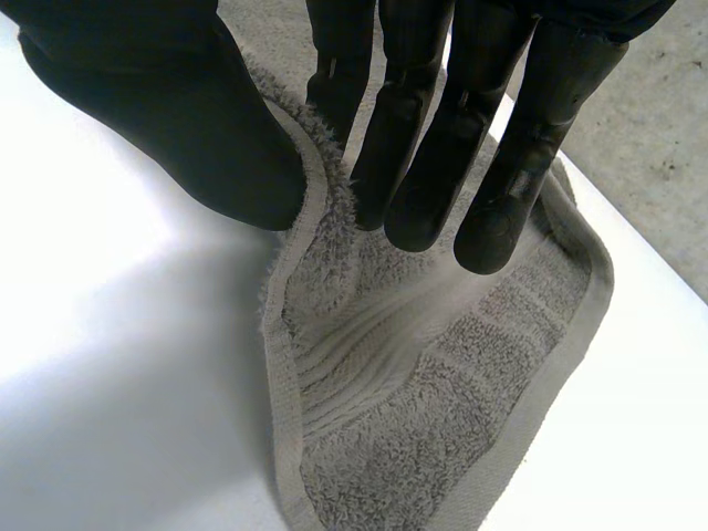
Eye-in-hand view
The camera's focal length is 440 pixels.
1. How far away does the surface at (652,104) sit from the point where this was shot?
53.7 centimetres
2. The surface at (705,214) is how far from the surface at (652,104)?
14.9 centimetres
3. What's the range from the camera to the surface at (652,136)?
54.3 centimetres
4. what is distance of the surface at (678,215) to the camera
54.1 centimetres
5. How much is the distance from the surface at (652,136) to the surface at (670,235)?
12.7 centimetres
